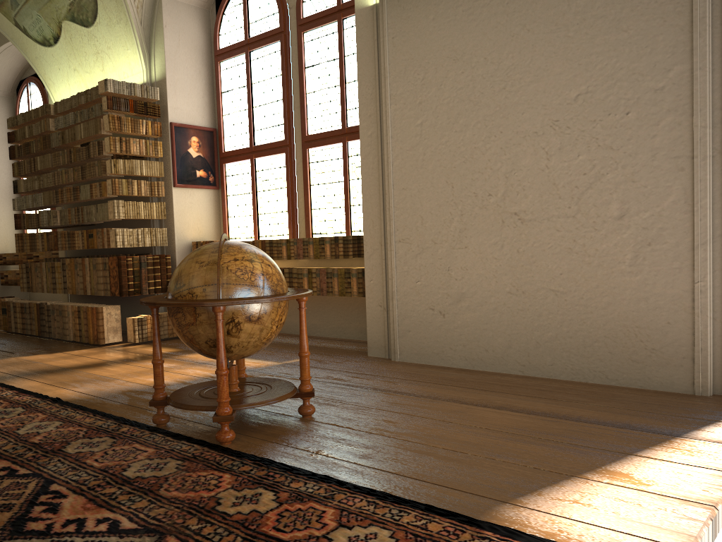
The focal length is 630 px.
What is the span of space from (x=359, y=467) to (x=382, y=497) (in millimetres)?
531

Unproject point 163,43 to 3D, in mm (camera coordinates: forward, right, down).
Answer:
(9625, -3045, -3694)

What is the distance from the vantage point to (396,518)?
2940mm

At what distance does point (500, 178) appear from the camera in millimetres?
6055

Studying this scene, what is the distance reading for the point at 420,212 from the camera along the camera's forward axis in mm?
6677

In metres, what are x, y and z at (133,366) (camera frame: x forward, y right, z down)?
(7.31, -2.66, 0.97)

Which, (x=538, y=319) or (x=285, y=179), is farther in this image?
(x=285, y=179)

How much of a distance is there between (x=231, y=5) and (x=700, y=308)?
8.22 metres

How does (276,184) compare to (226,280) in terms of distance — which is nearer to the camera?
(226,280)

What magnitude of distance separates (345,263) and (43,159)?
18.5ft

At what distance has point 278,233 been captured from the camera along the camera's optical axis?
31.4 ft

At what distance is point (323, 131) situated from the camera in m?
8.82

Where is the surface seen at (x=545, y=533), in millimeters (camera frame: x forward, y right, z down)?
(2788, 822, 1115)

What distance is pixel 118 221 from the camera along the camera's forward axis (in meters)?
10.7

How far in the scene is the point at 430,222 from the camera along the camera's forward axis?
21.7 ft

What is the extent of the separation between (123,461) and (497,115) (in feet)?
14.6

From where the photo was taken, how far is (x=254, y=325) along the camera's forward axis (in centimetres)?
443

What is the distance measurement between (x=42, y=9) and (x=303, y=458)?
32.9 feet

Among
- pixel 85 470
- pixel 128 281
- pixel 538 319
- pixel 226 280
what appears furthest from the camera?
pixel 128 281

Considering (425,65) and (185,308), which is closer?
(185,308)

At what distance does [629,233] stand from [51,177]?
29.6ft

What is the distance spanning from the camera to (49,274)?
10.7 meters

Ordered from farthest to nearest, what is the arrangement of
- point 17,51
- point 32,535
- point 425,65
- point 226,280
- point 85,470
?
point 17,51
point 425,65
point 226,280
point 85,470
point 32,535
